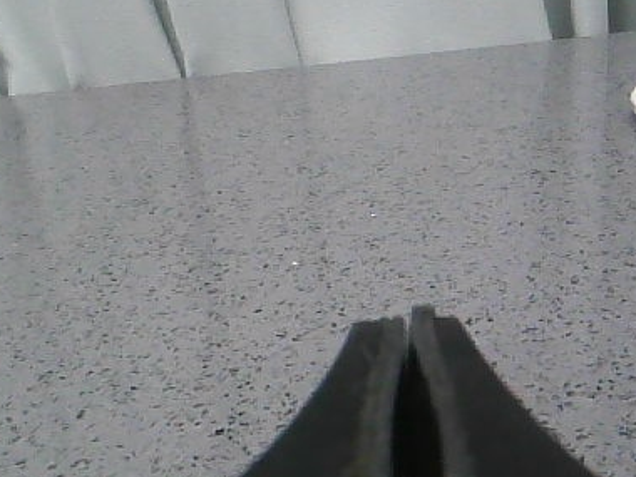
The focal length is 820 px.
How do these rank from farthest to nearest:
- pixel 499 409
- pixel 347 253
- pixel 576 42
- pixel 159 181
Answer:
pixel 576 42, pixel 159 181, pixel 347 253, pixel 499 409

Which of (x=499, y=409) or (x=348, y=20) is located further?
(x=348, y=20)

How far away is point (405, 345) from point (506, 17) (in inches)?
20.55

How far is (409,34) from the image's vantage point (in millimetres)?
599

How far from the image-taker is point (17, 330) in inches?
12.80

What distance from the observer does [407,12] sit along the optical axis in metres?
0.591

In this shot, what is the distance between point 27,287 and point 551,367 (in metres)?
0.220

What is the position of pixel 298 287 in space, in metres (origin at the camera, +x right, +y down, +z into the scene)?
(-0.007, 0.018, 0.318)

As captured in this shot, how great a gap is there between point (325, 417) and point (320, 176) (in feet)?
1.079

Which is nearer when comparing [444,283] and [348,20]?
[444,283]

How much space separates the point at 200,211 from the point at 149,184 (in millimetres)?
55

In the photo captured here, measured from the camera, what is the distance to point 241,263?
0.343 metres

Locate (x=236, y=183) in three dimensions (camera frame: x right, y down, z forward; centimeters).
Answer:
(-4.1, -2.8, 42.6)

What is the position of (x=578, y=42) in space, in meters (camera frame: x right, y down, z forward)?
(0.188, -0.142, 0.573)

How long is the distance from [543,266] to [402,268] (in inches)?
2.12

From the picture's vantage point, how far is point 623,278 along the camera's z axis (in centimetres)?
28.6

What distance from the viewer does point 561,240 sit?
1.041 feet

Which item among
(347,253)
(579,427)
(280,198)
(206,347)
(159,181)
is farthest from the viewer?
(159,181)

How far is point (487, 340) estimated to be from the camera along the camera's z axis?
266 millimetres

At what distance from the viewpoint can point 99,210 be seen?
42.1 cm

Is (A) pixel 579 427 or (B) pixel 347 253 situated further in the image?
(B) pixel 347 253

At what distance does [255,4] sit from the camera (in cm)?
59.8

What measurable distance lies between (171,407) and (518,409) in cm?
19.0
